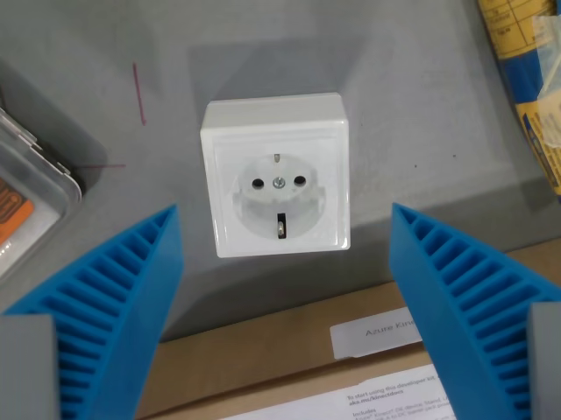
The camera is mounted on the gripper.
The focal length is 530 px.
Prompt: Need depth of the point at (506, 229) from the camera.
A: 29.2 centimetres
B: 16.4 centimetres
C: 9.2 centimetres
D: 5.2 centimetres
Response: A

Prompt: What is the distance between the camera and the point at (220, 207)?
A: 22.9 centimetres
B: 32.1 centimetres
Response: A

Prompt: Camera distance of the point at (97, 30)?
A: 195.4 centimetres
B: 97.4 centimetres
C: 48.6 centimetres
D: 24.2 centimetres
Response: D

Prompt: Estimate the real-world distance between the point at (90, 67) and the point at (506, 229).
A: 13.5 centimetres
B: 22.9 centimetres
Response: B

